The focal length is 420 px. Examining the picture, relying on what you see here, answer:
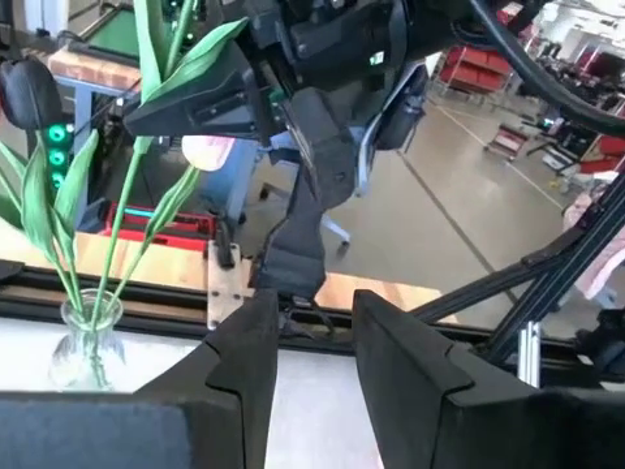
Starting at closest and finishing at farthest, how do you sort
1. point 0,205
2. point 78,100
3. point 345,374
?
point 0,205 → point 345,374 → point 78,100

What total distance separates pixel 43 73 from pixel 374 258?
2313mm

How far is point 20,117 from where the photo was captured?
0.810 ft

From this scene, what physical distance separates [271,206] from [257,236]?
307 mm

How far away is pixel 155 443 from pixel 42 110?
0.926 ft

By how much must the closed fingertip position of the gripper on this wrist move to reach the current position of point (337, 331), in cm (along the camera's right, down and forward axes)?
(3.3, 11.9, 49.8)

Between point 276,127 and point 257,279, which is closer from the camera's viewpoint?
point 276,127

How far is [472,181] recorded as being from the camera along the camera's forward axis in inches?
164.98

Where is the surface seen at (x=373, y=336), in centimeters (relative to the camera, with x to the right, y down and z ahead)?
(1.2, 2.1, 8.8)

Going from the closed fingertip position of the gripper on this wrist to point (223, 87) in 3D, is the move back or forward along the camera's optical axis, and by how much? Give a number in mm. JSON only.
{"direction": "forward", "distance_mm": 111}

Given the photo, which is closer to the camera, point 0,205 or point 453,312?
point 0,205

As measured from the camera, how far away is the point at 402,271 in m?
2.474

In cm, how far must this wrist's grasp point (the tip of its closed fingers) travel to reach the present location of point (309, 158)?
9.3

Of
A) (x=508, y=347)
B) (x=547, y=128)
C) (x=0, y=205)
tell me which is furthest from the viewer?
(x=547, y=128)

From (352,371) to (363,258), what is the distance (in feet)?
6.224

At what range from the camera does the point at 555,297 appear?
0.596m

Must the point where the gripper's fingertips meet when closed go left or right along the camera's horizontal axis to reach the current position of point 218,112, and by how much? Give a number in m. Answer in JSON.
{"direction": "left", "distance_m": 0.057}

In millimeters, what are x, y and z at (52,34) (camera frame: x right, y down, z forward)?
(-2390, -1841, 3693)

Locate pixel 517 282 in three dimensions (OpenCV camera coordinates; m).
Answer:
(0.266, 0.062, 0.567)

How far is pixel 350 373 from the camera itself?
1.875 feet

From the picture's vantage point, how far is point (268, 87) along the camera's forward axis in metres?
0.220

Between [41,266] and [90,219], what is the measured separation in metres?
0.903

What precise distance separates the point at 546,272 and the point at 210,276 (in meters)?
0.457

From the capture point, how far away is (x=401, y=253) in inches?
103.84

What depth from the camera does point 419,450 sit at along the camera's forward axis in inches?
2.68

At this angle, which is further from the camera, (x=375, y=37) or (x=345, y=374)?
(x=345, y=374)

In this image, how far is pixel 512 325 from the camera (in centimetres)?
62.8
